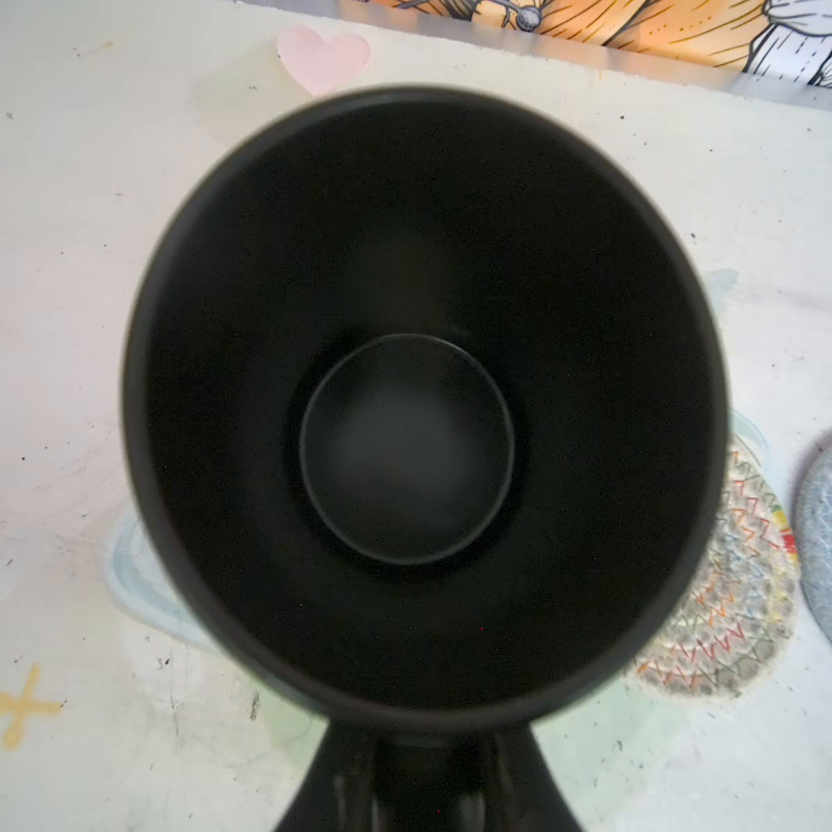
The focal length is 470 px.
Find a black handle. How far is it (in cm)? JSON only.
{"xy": [377, 784], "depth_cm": 6.1}
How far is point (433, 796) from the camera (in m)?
0.060
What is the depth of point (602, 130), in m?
0.260
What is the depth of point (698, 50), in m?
0.298
